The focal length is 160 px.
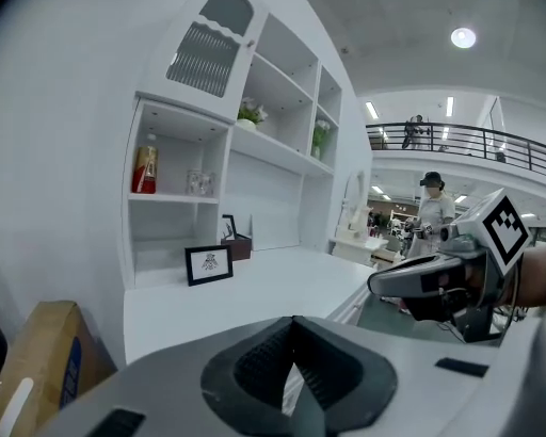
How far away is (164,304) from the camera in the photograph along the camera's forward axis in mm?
325

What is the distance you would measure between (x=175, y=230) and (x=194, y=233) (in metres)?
0.087

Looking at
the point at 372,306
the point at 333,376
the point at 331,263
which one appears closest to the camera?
the point at 333,376

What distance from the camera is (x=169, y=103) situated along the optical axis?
0.355 m

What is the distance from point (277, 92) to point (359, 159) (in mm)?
1571

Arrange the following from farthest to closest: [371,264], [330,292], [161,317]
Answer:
[371,264]
[330,292]
[161,317]

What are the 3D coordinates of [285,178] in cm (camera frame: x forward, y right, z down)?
(103.3, 7.7, -26.0)

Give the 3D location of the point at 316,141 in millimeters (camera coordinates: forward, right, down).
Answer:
(919, 254, -475)

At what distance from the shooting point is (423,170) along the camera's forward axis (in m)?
2.825

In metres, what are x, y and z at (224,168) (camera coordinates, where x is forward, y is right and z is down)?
(0.502, -0.154, -0.159)

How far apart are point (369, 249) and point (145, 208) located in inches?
63.02

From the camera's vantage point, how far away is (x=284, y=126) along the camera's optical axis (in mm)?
872

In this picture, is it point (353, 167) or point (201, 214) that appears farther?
point (353, 167)

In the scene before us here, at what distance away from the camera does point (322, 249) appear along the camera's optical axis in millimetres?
1019

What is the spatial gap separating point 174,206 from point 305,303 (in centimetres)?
62.9

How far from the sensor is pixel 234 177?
2.630 ft

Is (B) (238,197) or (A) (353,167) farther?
(A) (353,167)

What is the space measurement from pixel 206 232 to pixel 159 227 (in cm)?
22.0

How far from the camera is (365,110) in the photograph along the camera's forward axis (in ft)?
12.798

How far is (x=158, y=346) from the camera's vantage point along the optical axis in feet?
0.668

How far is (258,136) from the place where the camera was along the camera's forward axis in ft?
1.886

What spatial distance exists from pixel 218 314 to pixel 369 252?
4.604ft

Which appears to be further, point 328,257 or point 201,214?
point 328,257
